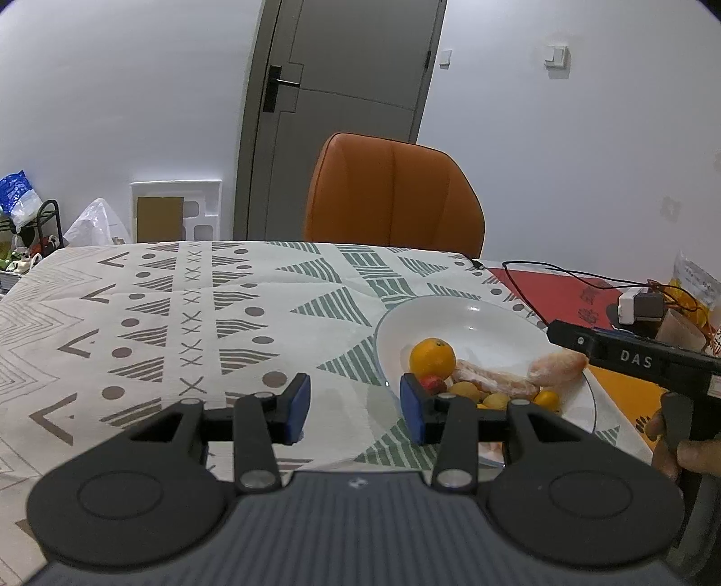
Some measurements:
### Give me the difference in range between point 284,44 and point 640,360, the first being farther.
103.0 centimetres

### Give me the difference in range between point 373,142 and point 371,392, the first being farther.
47.2 centimetres

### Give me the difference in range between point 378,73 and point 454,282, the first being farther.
91.7 centimetres

